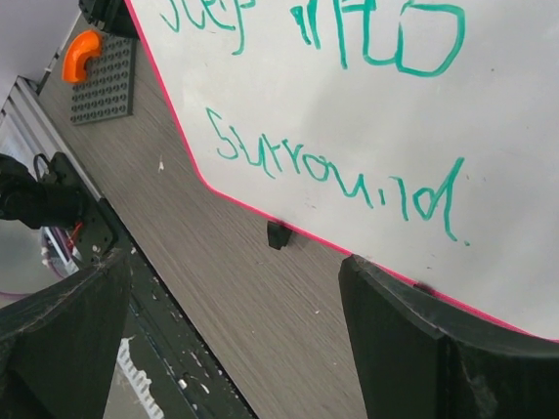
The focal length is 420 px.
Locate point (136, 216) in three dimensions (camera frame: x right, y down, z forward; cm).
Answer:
(-19.1, 0.9, 54.8)

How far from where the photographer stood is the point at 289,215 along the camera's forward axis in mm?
393

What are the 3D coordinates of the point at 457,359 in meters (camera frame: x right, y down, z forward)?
(0.030, 0.025, 0.073)

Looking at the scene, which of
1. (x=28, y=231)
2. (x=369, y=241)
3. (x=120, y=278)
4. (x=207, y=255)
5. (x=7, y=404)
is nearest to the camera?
(x=7, y=404)

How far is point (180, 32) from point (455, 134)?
203mm

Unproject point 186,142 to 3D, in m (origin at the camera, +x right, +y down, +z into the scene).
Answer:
(-0.094, -0.067, 0.417)

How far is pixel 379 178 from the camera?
0.945ft

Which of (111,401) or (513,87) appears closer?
(513,87)

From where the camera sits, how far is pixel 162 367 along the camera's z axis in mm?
502

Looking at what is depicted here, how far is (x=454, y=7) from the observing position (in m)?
0.187

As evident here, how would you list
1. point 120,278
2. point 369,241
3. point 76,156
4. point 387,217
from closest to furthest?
point 120,278, point 387,217, point 369,241, point 76,156

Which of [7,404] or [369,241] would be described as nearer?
[7,404]

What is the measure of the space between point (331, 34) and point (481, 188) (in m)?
0.119

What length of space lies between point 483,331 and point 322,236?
300 millimetres

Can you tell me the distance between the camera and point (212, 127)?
369 millimetres

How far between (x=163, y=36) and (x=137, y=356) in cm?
39.2

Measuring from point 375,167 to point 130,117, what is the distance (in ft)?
1.325

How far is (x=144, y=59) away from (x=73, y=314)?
1.769ft

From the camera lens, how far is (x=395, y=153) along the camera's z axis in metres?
0.265

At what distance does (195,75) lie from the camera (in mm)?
331

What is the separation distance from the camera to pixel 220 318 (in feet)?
1.536

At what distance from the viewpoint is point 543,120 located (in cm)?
19.8

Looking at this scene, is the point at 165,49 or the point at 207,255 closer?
the point at 165,49
